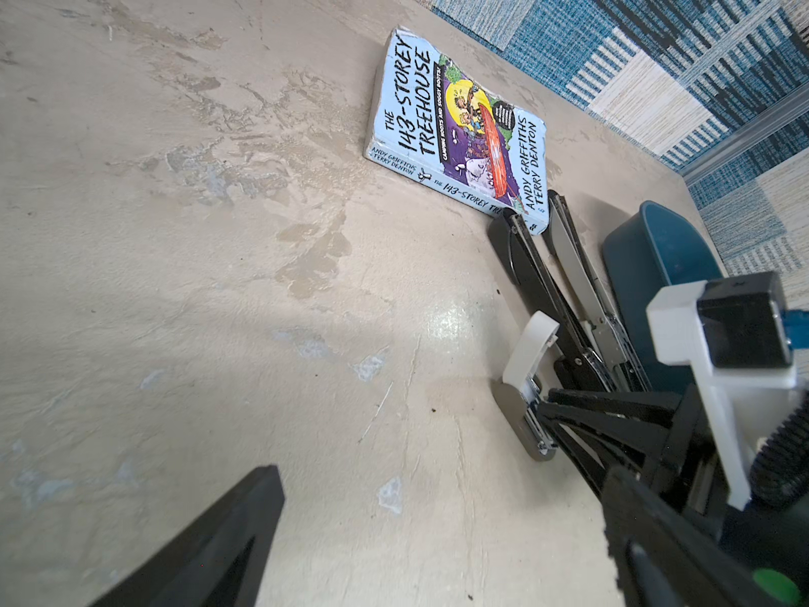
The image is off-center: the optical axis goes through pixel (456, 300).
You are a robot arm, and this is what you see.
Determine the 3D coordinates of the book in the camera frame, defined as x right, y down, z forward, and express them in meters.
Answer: 0.010, -0.138, 0.321
